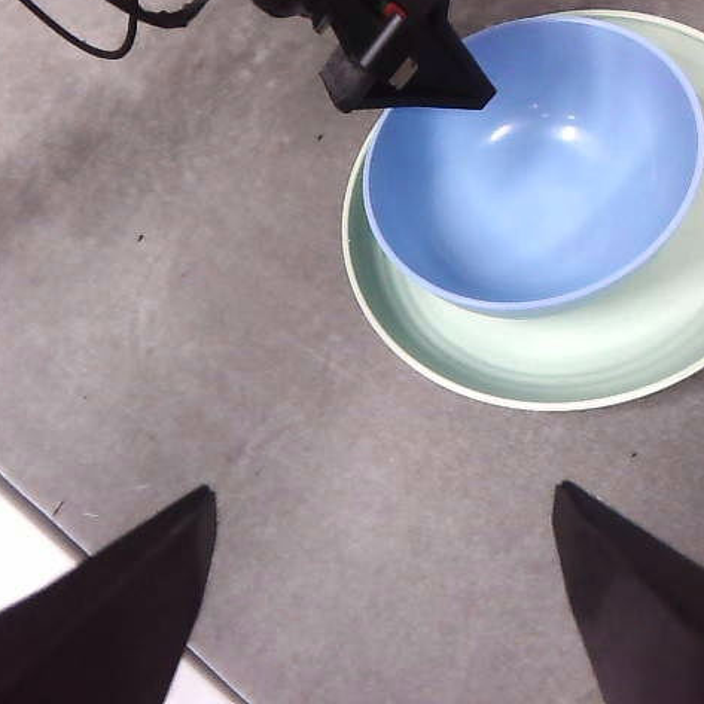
**Tell me whether the blue bowl at (518,204) is left or right of the green plate at (655,328) in the image.**
Left

**in the photo, does the green plate at (655,328) have to go down or up to get to the blue bowl at (518,204)?**
Up

